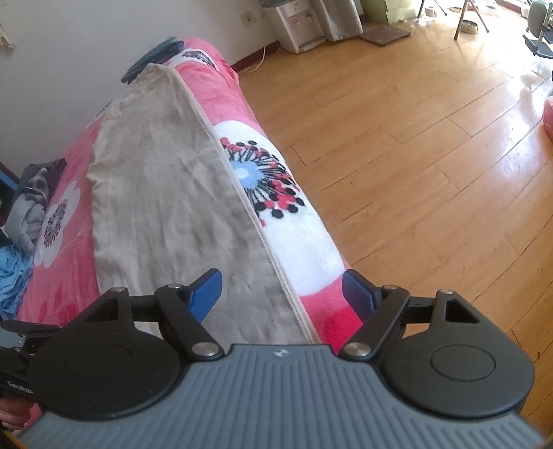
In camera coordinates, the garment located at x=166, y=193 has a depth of 0.254 metres.
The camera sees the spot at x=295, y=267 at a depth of 0.191 metres.
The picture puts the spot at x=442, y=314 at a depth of 0.067 metres.
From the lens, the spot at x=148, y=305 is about 0.082 metres away.
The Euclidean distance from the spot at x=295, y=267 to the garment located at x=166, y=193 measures 0.157 metres.
